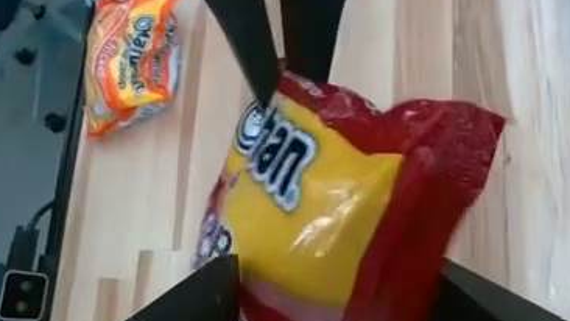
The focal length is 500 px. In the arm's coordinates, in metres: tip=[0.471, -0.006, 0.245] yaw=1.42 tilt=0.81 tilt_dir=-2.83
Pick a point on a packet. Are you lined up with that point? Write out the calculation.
Packet: pixel (348, 245)
Spot straight below the gripper: (331, 276)
Error right in the image ≈ 0.010 m
Error up in the image ≈ 0.002 m
Image right, in the arm's axes = (cos(yaw), sin(yaw)) = (cos(1.42), sin(1.42)) = (0.150, 0.989)
Image up, in the arm's axes = (-sin(yaw), cos(yaw)) = (-0.989, 0.150)
Move = error right × image right + error up × image up = 0.010 × (0.150, 0.989) + 0.002 × (-0.989, 0.150) = (0.000, 0.010) m
Goal = tip + move = (0.471, -0.006) + (0.000, 0.010) = (0.471, 0.004) m
Length of the move = √(0.000² + 0.010²) = 0.010 m
Lined up (within 0.02 m)? 0.010 < 0.02, so yes
